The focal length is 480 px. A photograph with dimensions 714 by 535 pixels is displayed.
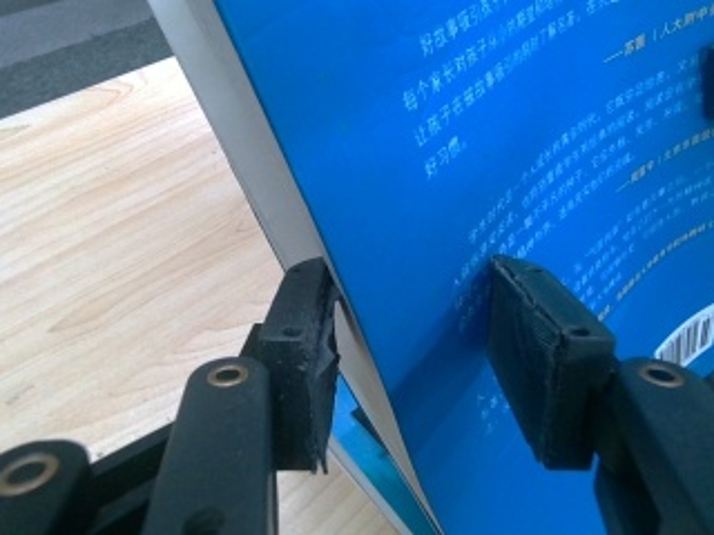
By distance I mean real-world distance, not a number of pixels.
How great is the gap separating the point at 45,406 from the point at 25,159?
185 millimetres

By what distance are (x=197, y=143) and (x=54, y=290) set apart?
14.5 centimetres

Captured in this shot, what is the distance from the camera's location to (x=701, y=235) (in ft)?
0.53

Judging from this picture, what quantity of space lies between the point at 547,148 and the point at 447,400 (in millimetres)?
62

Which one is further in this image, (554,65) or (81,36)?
(81,36)

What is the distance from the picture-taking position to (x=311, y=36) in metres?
0.06

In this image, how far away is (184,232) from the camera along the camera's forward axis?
32.4 centimetres

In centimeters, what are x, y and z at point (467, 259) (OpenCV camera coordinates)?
(2.1, -0.1, 9.1)

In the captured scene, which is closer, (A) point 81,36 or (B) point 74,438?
(B) point 74,438

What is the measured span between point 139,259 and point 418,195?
0.27m

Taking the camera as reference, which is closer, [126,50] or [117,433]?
[117,433]

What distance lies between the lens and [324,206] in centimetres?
7.1

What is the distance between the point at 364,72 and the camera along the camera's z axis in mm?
68

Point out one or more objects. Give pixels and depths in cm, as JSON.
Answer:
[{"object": "blue book", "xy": [558, 143], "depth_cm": 11.4}]

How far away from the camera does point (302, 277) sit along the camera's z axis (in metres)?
0.09

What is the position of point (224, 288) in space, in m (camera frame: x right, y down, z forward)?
(-0.084, 0.013, 0.307)

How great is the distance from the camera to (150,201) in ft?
1.10

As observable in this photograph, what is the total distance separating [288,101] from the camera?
0.210 feet
